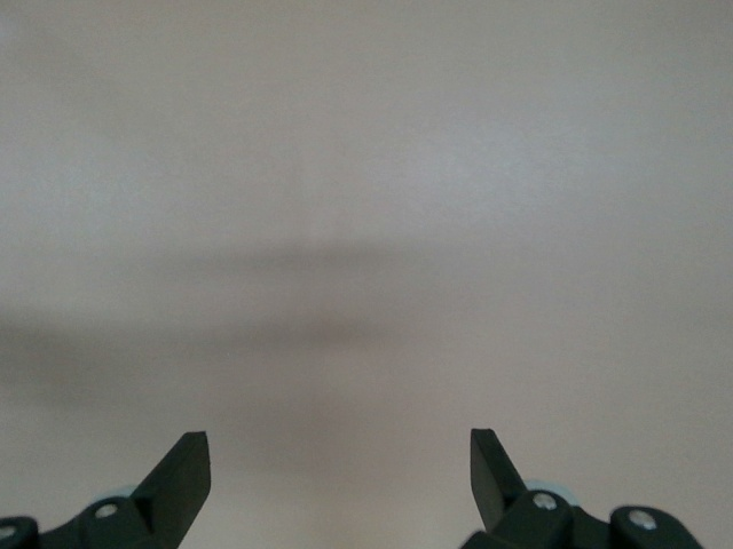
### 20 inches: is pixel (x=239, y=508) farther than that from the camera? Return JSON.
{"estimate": true}

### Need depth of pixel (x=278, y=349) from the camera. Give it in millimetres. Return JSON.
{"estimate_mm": 586}

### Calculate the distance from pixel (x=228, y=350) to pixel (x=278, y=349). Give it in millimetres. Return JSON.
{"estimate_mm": 70}

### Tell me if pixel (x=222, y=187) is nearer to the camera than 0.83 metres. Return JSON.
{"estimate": true}

